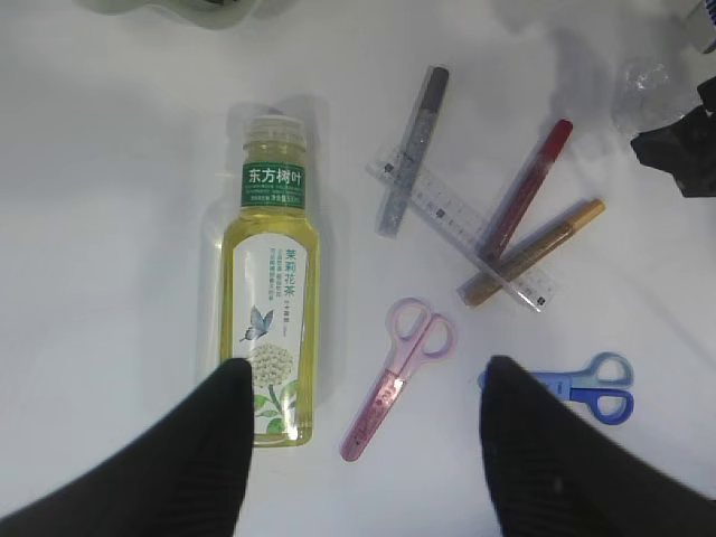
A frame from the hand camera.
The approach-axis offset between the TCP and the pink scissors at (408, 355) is 25 centimetres.
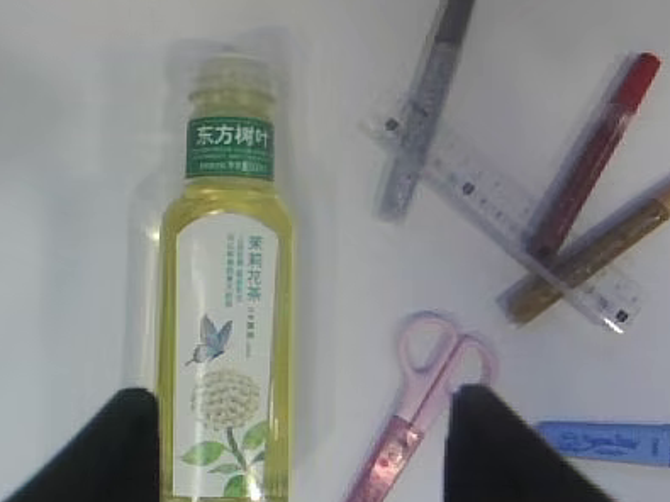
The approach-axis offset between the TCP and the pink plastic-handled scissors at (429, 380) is 26 centimetres.
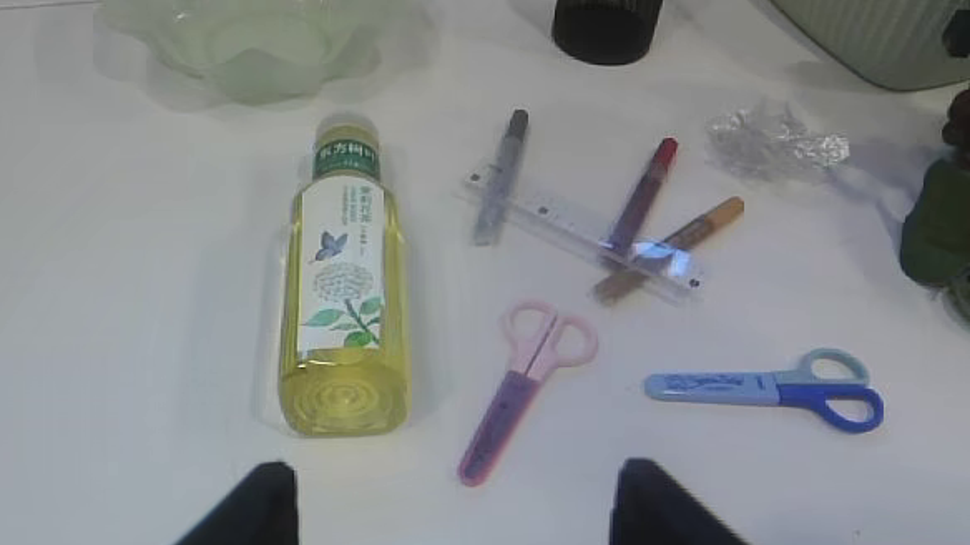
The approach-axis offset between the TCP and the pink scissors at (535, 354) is 31 centimetres.
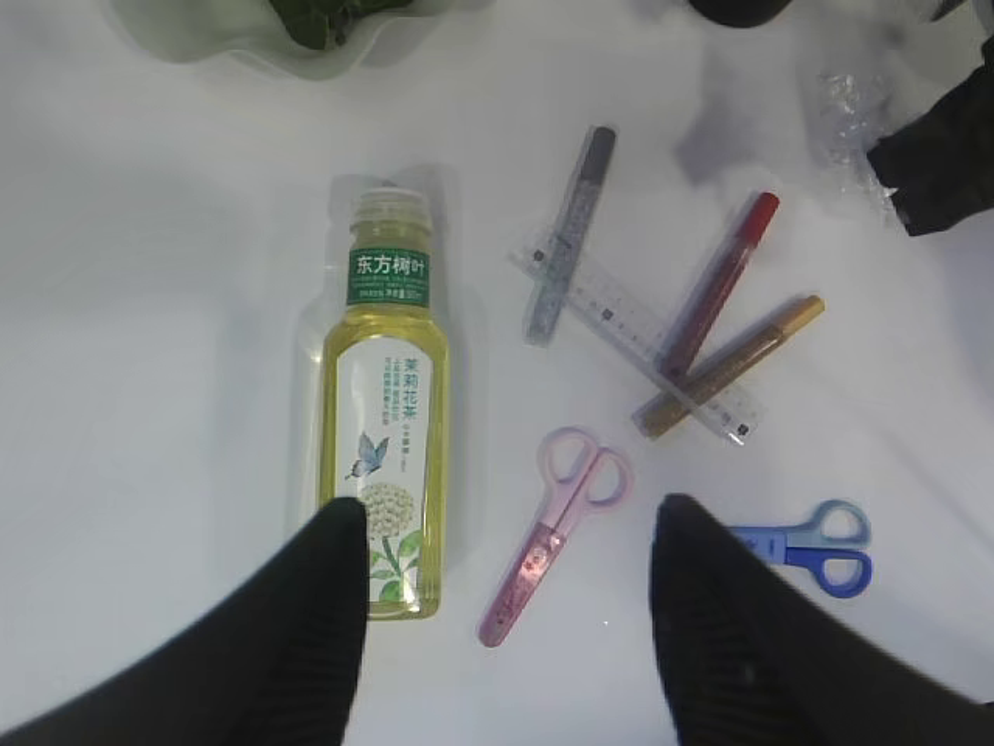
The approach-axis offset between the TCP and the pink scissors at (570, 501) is 26 centimetres.
